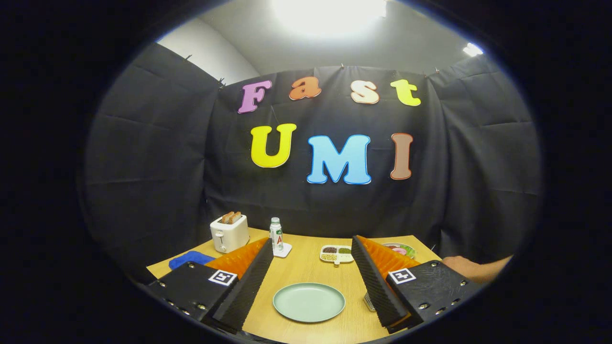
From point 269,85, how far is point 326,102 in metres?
0.527

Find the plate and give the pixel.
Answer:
[309, 302]

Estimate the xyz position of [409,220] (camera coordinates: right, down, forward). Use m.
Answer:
(0.616, 0.302, 0.792)

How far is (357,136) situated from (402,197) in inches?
19.24

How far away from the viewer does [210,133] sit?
111.9 cm

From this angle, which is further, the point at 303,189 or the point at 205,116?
the point at 205,116

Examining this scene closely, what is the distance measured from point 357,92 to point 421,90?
55.5cm

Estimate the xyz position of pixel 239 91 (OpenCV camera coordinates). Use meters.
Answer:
(-0.632, -0.885, 1.092)

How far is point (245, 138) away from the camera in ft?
3.398

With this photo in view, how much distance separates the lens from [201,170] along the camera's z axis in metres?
1.102

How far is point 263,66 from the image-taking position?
76.72 inches

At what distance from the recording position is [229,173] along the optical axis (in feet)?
3.428

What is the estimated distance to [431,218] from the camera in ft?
2.465

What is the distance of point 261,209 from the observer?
0.981 metres

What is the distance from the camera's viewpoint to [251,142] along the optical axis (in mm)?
1022

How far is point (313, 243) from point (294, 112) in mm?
948

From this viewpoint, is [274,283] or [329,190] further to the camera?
[329,190]

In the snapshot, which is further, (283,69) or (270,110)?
(283,69)
